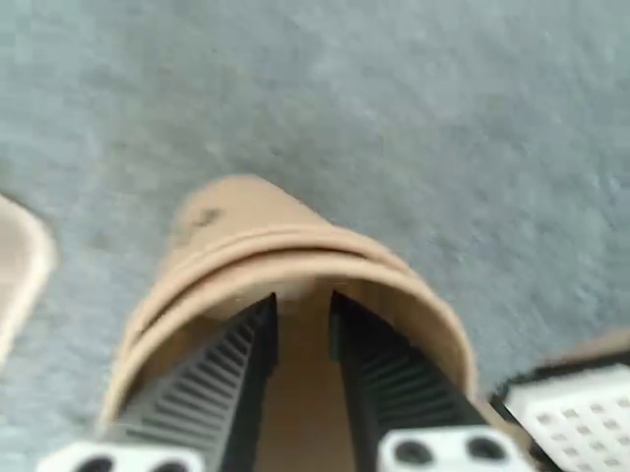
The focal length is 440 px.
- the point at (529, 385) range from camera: 19 cm
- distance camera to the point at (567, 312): 19 cm
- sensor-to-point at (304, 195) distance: 19 cm
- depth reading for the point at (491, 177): 18 cm
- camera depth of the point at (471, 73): 18 cm
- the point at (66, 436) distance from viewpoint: 20 cm
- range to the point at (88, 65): 18 cm
